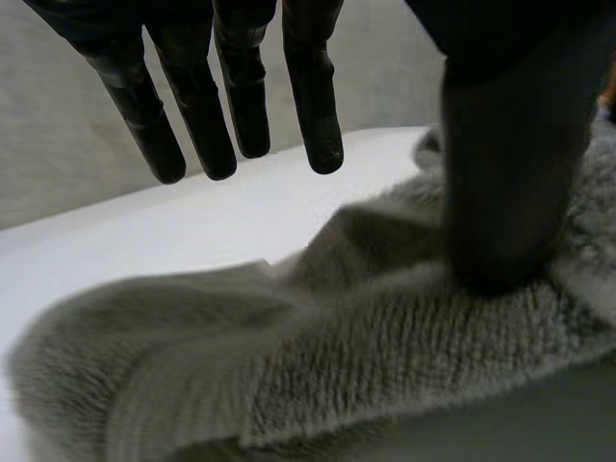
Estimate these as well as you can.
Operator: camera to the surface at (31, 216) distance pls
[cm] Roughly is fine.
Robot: 56 cm
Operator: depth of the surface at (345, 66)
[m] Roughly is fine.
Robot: 0.94 m
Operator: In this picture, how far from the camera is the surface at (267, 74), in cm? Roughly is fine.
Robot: 80 cm
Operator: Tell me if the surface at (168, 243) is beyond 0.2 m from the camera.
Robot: yes
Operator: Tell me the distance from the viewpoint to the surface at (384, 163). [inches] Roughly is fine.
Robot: 22 in
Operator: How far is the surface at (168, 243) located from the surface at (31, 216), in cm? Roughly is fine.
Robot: 33 cm
